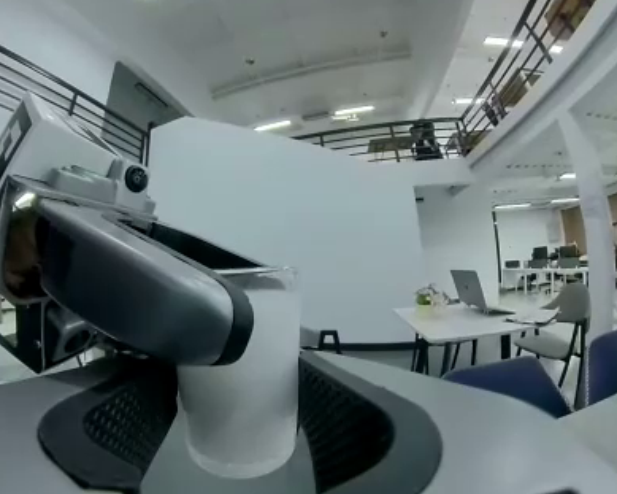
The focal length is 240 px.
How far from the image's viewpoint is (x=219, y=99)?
5959 mm

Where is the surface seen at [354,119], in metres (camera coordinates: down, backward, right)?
(-4.040, -7.427, 1.651)

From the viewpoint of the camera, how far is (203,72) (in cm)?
501.2

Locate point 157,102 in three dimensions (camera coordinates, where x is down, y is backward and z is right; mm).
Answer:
(-4027, -4981, -3880)

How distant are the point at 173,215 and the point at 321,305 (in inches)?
102.31

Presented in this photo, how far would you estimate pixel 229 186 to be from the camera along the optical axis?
10.738 ft

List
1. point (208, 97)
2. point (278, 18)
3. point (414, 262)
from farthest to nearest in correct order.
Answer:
point (208, 97) → point (278, 18) → point (414, 262)

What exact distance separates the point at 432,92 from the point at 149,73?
6.550 metres

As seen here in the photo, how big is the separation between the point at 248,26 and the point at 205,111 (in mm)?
2553

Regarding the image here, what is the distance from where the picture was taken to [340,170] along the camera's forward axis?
3.189 meters

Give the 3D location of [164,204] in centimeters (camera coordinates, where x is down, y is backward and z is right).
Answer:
(-70.0, -335.0, -230.3)

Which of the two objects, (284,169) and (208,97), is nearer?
(284,169)

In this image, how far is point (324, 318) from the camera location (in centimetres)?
313.5

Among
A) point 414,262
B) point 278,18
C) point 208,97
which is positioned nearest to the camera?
point 414,262

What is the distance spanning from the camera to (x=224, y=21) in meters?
3.747

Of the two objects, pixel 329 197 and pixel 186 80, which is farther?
pixel 186 80

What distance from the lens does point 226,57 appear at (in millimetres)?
4775

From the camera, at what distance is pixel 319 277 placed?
3.159 m

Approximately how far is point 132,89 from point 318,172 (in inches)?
206.37

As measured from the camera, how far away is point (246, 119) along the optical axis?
7230 millimetres

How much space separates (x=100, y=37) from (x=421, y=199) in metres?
6.976

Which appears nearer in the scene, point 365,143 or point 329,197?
point 329,197

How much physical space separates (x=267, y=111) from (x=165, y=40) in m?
3.821
